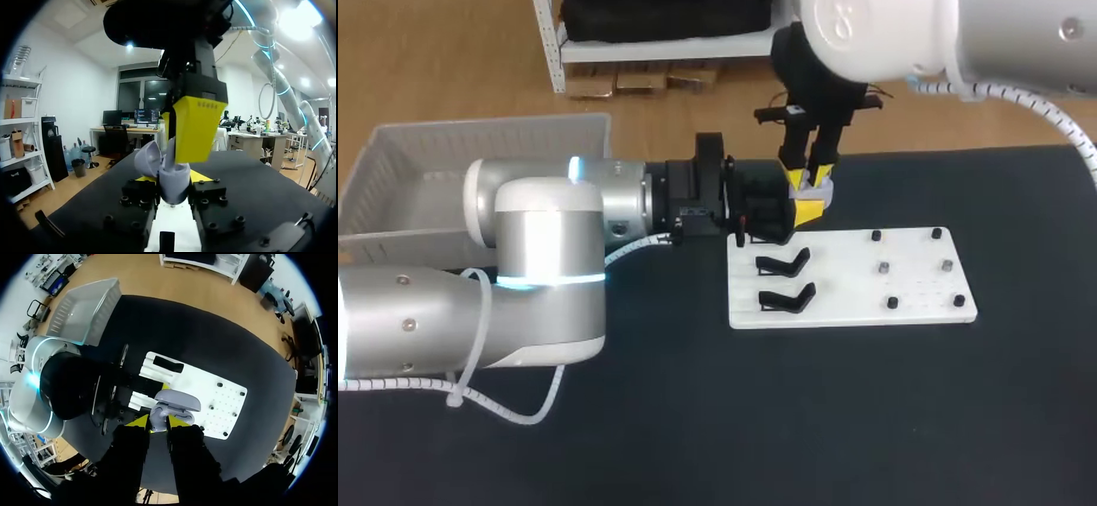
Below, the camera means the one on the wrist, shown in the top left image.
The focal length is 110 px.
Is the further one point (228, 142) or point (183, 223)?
point (228, 142)

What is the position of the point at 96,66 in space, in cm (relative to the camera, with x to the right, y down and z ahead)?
(-191.9, -158.1, 229.7)

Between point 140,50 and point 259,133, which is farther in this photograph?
point 140,50

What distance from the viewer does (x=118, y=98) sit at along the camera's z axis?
3233mm

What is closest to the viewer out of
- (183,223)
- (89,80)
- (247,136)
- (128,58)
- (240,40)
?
(183,223)

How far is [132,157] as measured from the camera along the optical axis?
1.801 ft

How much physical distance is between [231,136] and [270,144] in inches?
30.25

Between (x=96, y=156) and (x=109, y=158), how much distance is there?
39.4cm

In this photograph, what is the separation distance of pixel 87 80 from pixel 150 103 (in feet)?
6.074

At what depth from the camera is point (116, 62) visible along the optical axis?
8.596 ft

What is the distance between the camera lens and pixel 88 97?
2202mm

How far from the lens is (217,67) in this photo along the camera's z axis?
108.75 inches

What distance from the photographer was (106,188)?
258 mm

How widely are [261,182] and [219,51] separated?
2806 mm

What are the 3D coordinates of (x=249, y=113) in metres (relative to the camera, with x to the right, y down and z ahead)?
(2.194, -0.333, 2.524)

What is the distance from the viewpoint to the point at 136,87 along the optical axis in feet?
10.311

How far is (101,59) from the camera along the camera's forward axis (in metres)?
2.262

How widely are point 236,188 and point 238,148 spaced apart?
55.28 inches

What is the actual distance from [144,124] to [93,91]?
1.623 m

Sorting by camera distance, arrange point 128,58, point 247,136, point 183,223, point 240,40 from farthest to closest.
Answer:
point 128,58 → point 240,40 → point 247,136 → point 183,223

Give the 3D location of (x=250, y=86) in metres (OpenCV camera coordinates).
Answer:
(2.335, -1.121, 2.459)

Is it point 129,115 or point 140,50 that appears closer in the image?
point 140,50

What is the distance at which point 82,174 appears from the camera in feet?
4.604
